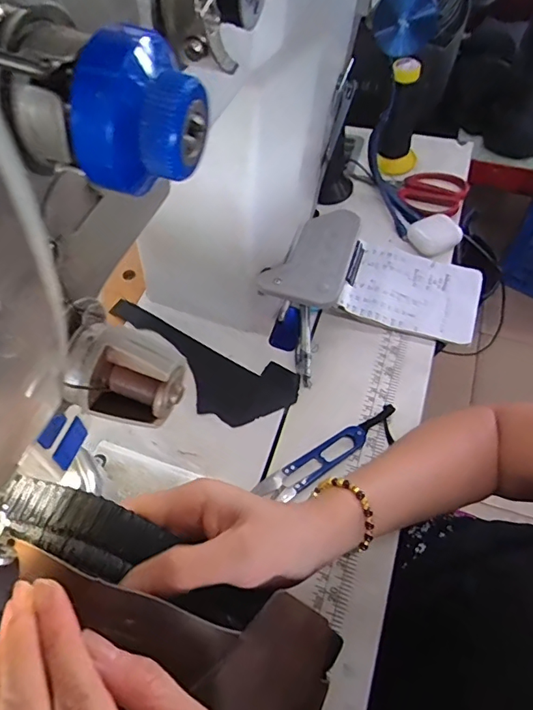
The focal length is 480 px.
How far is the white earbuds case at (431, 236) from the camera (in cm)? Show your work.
Edges: (411, 246), (457, 223)
Physical size ≈ 5.9 cm
Size in the image = sqrt((457 - 411)^2 + (246 - 223)^2) = 51 px
Depth = focal length * physical size / size in the image = 480 * 5.9 / 51 = 55.5 cm
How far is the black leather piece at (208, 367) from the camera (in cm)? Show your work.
Edges: (110, 312), (298, 390)
Physical size ≈ 19.6 cm
Size in the image = sqrt((298 - 110)^2 + (390 - 312)^2) = 204 px
Depth = focal length * physical size / size in the image = 480 * 19.6 / 204 = 46.1 cm
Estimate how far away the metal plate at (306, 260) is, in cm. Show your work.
Edges: (339, 209), (307, 307)
Physical size ≈ 9.3 cm
Size in the image = sqrt((339 - 307)^2 + (307 - 209)^2) = 103 px
Depth = focal length * physical size / size in the image = 480 * 9.3 / 103 = 43.3 cm
